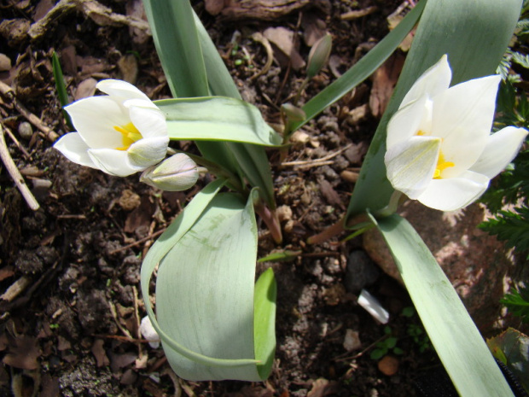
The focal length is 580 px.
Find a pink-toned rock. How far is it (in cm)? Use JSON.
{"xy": [456, 255], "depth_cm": 33.7}
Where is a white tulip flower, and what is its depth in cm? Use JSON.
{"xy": [116, 131], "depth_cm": 27.1}
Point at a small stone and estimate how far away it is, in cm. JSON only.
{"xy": [360, 271], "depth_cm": 34.9}
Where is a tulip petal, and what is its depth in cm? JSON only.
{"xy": [464, 121], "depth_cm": 23.9}
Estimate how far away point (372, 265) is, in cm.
35.2
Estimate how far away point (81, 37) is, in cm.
37.3
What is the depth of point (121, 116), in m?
0.265
